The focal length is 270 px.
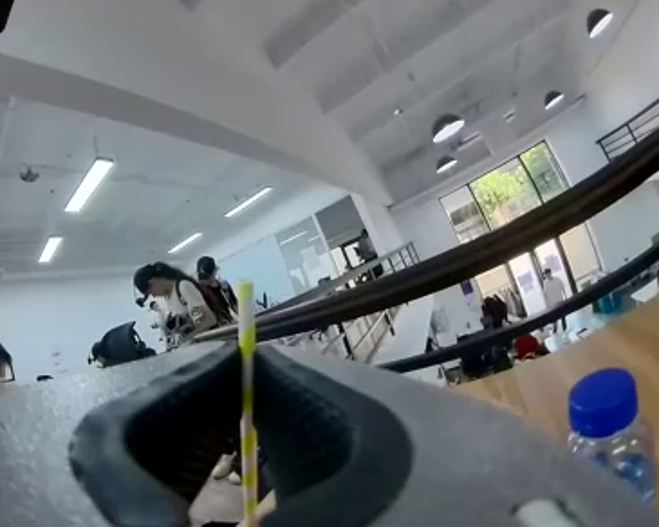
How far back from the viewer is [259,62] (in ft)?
8.618

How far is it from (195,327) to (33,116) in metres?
3.211

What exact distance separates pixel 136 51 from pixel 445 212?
300.32 inches

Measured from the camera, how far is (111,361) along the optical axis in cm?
115.0

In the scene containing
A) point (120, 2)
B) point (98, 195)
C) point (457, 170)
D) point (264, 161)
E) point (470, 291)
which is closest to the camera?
point (120, 2)

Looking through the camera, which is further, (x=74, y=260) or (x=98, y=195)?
(x=74, y=260)

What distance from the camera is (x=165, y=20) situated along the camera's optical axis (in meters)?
1.272

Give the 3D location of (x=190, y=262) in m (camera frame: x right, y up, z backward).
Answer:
(-3.489, -0.070, -6.368)

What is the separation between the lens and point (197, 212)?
5.681 meters

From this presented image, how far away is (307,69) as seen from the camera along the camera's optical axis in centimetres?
348.4

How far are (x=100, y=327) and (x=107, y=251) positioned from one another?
1.897 m

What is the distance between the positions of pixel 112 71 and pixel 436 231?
759.1cm

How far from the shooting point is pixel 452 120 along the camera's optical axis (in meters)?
3.758

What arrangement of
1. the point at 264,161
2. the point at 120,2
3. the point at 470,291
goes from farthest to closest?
1. the point at 470,291
2. the point at 264,161
3. the point at 120,2

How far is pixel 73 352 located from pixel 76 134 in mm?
4950

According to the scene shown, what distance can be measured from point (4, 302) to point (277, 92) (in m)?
6.708

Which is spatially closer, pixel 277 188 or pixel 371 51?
pixel 371 51

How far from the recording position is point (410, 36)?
3643 mm

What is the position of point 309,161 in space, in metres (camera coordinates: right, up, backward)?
(-0.175, 1.068, -2.767)

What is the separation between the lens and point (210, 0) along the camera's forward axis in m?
1.759

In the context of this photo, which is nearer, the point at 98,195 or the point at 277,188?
the point at 98,195

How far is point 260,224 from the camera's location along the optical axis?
613.4 centimetres

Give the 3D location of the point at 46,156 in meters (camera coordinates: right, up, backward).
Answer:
(-3.803, 1.354, -2.203)
